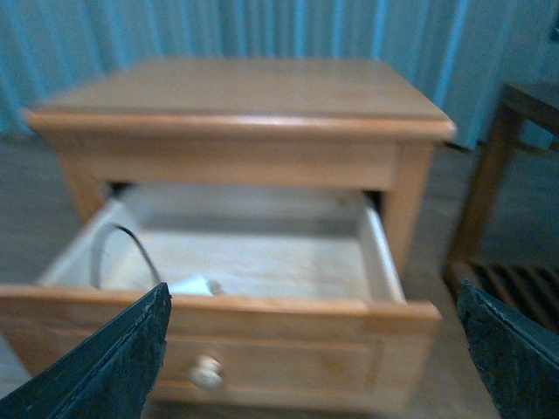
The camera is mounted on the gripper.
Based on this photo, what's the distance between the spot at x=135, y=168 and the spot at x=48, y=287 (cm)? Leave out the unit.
18.0
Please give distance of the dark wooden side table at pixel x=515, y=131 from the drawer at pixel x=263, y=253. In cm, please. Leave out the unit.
54.8
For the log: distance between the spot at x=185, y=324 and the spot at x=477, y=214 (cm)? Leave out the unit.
71.5
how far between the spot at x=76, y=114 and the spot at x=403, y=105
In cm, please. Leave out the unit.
37.6
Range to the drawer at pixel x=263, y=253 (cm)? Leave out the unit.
48.3
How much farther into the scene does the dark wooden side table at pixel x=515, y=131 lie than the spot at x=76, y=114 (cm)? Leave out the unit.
27.2
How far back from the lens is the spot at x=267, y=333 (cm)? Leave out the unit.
27.9
